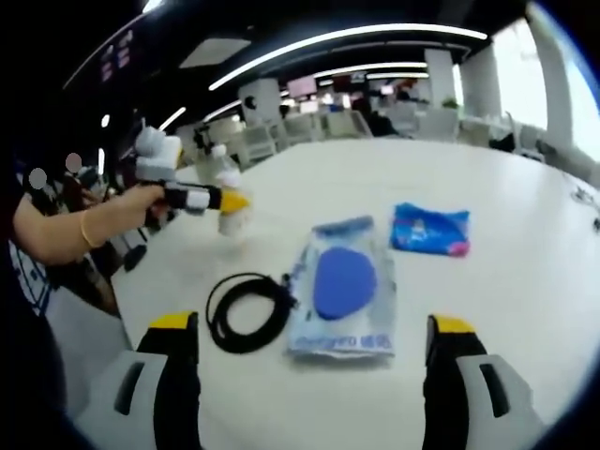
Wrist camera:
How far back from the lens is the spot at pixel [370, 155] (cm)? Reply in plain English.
Depth: 67.6 centimetres.
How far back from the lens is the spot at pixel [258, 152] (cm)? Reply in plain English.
Depth: 289.0 centimetres.
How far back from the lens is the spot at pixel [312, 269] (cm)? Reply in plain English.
Depth: 26.7 centimetres.
